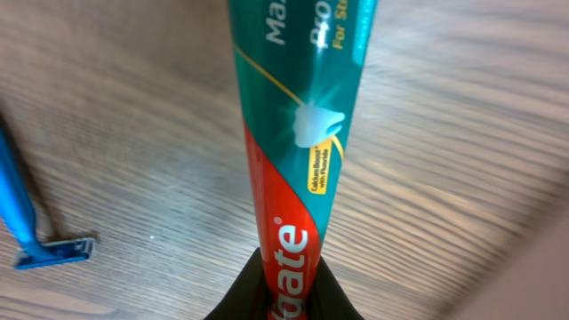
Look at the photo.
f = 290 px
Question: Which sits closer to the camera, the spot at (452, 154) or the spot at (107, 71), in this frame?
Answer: the spot at (107, 71)

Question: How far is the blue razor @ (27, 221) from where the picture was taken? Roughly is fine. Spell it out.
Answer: one hundred forty-five millimetres

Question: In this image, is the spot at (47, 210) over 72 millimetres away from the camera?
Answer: yep

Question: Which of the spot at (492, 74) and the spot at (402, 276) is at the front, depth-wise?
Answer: the spot at (492, 74)

